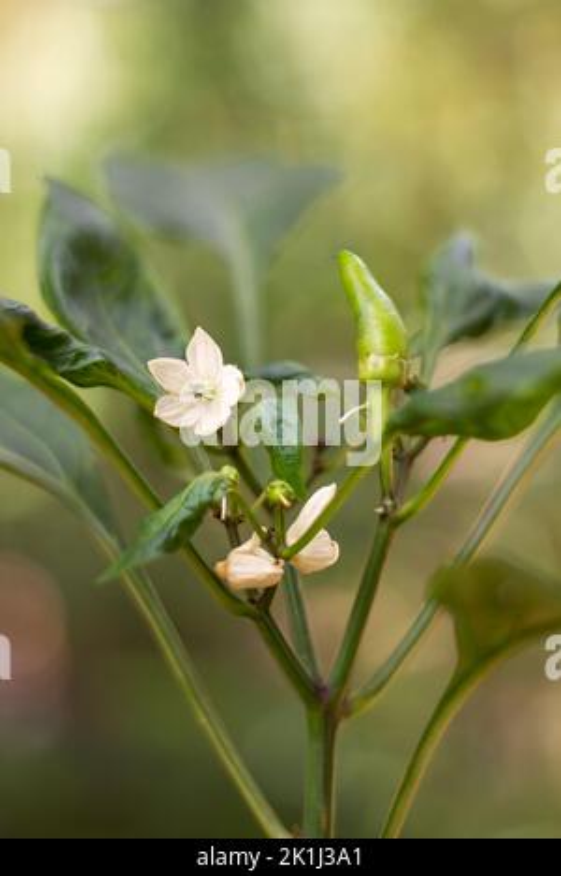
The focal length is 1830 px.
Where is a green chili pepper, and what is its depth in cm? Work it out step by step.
Position in the image: (374, 324)
Endpoints: (346, 251), (397, 386)
Apparent span = sqrt((397 - 346)^2 + (386 - 251)^2) = 144 px
Actual span ≈ 2.4 cm
Distance from the camera = focal length * actual span / apparent span = 1830 * 2.4 / 144 = 30.5 cm
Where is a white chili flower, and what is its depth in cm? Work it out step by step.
Position in the image: (197, 388)
Endpoints: (195, 433), (202, 330)
Apparent span = sqrt((202 - 195)^2 + (433 - 330)^2) = 103 px
Actual span ≈ 1.8 cm
Distance from the camera = focal length * actual span / apparent span = 1830 * 1.8 / 103 = 32.0 cm
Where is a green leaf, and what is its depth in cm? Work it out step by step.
Position in the image: (223, 214)
Endpoints: (107, 165), (281, 238)
Apparent span = sqrt((281 - 107)^2 + (238 - 165)^2) = 189 px
Actual span ≈ 5.0 cm
Distance from the camera = focal length * actual span / apparent span = 1830 * 5.0 / 189 = 48.4 cm
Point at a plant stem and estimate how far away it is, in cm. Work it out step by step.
Position in the image: (189, 680)
Endpoints: (81, 504), (279, 837)
Apparent span = sqrt((279 - 81)^2 + (837 - 504)^2) = 387 px
Actual span ≈ 7.1 cm
Distance from the camera = focal length * actual span / apparent span = 1830 * 7.1 / 387 = 33.6 cm
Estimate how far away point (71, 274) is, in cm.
37.0
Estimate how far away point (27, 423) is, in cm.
37.1
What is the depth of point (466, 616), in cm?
32.7
